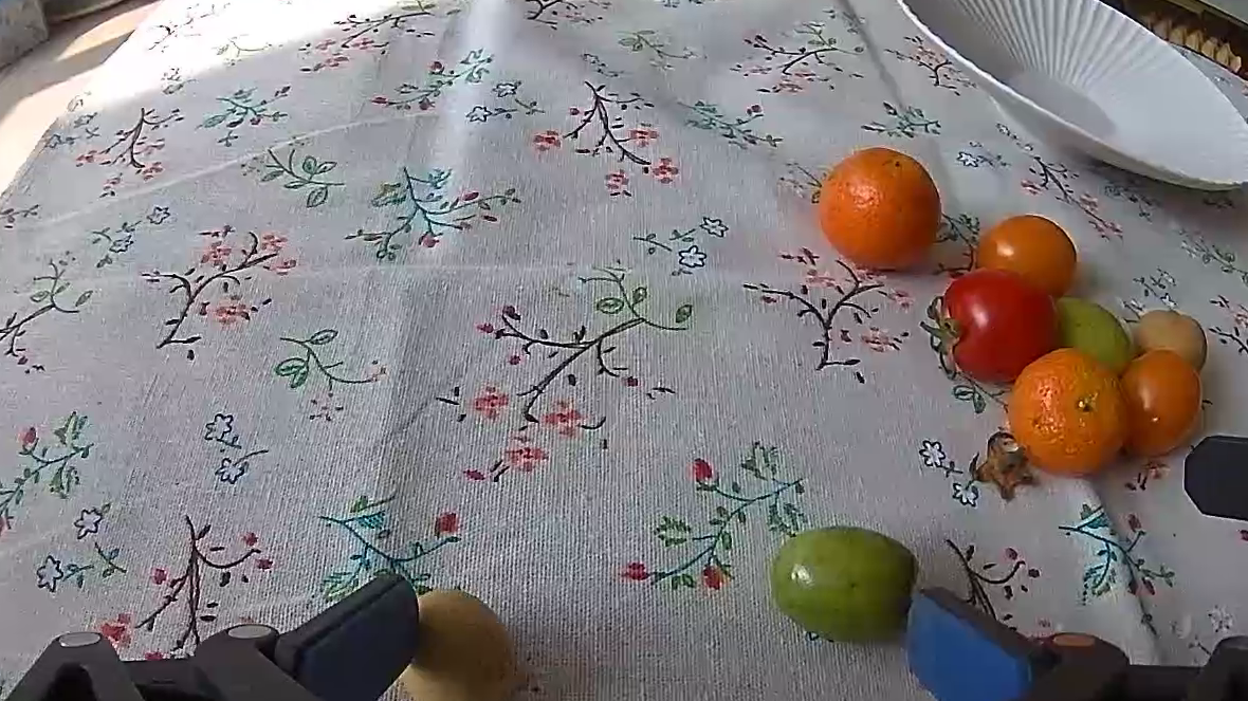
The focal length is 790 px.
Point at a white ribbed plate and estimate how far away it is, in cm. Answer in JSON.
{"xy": [1095, 81], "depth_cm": 37.1}
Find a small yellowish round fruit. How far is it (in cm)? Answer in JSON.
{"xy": [465, 669], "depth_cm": 14.9}
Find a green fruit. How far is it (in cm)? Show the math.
Pixel: (842, 583)
Endpoints: (830, 637), (851, 527)
Size in pixels = sqrt((851 - 830)^2 + (637 - 527)^2) = 112 px
Actual size ≈ 2.5 cm
Distance from the camera = focal length * actual size / size in pixels = 790 * 2.5 / 112 = 17.6 cm
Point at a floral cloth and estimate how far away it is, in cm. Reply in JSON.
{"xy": [430, 258], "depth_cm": 23.8}
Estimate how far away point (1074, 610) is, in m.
0.190
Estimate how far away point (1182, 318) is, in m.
0.233
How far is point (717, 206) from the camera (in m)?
0.269
